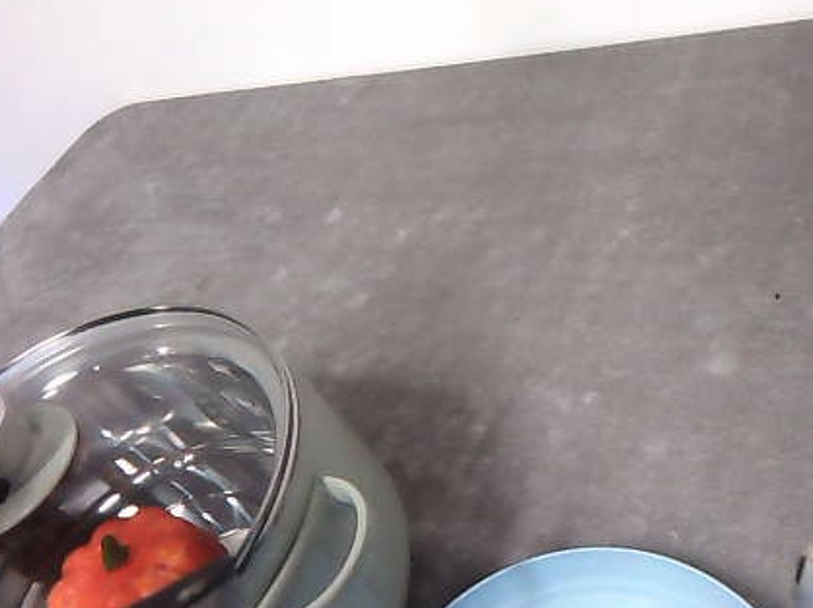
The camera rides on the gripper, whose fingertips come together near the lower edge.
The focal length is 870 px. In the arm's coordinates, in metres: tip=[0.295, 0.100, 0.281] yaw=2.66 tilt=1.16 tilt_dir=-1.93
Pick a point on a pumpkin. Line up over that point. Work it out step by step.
Pumpkin: at (123, 566)
Where the gripper would land: below the image
Error right in the image: about -0.222 m
Error up in the image: about 0.145 m
Image right, in the arm's axes = (cos(yaw), sin(yaw)) = (cos(2.66), sin(2.66)) = (-0.886, 0.463)
Image up, in the arm's axes = (-sin(yaw), cos(yaw)) = (-0.463, -0.886)
Move = error right * image right + error up * image up = -0.222 * (-0.886, 0.463) + 0.145 * (-0.463, -0.886) = (0.130, -0.231) m
New position = tip + move = (0.295, 0.100) + (0.130, -0.231) = (0.425, -0.131) m
Distance to move = sqrt(0.130^2 + (-0.231)^2) = 0.265 m
Lined up before moving (within 0.02 m)? 0.265 >= 0.02, so no
